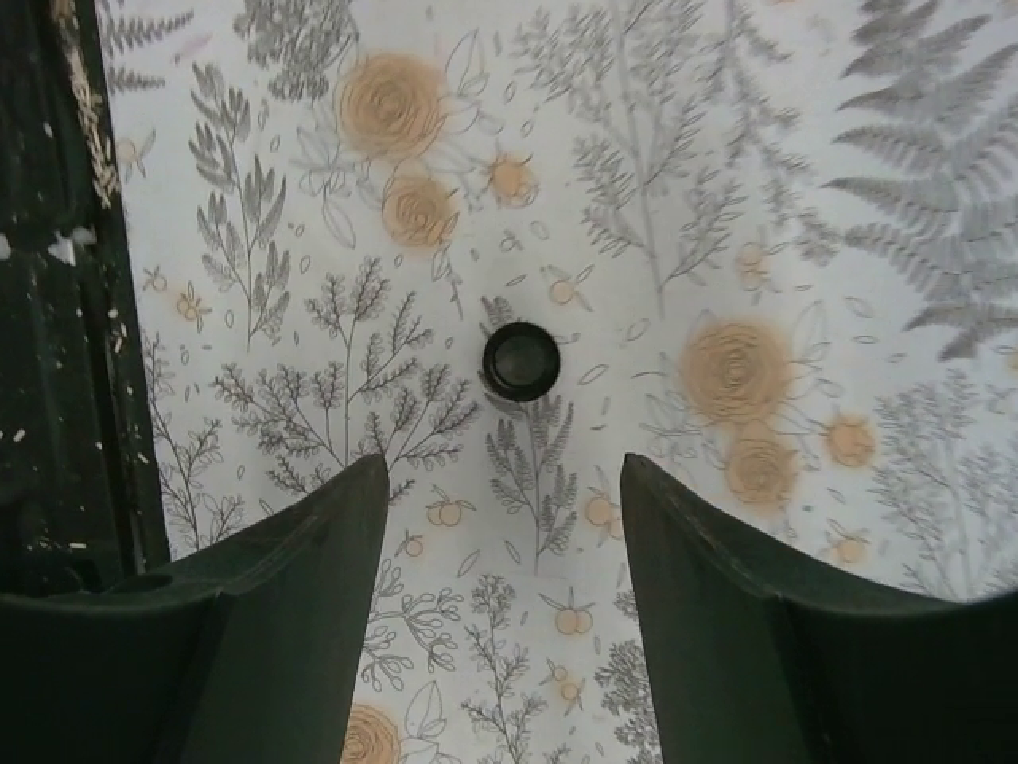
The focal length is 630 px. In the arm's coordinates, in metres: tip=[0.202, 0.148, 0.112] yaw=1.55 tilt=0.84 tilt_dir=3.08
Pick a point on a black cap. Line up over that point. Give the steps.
Black cap: pixel (520, 365)
Going straight down, the gripper lands at: (495, 427)
Error right in the picture ≈ 0.009 m
Error up in the picture ≈ 0.024 m
Picture right, in the arm's axes = (cos(yaw), sin(yaw)) = (cos(1.55), sin(1.55)) = (0.021, 1.000)
Picture up, in the arm's axes = (-sin(yaw), cos(yaw)) = (-1.000, 0.021)
Move = error right × picture right + error up × picture up = 0.009 × (0.021, 1.000) + 0.024 × (-1.000, 0.021) = (-0.024, 0.010) m
New position = tip + move = (0.202, 0.148) + (-0.024, 0.010) = (0.178, 0.158) m
Distance to move = √((-0.024)² + 0.010²) = 0.026 m
Lined up before moving (within 0.02 m)? 0.026 ≥ 0.02, so no
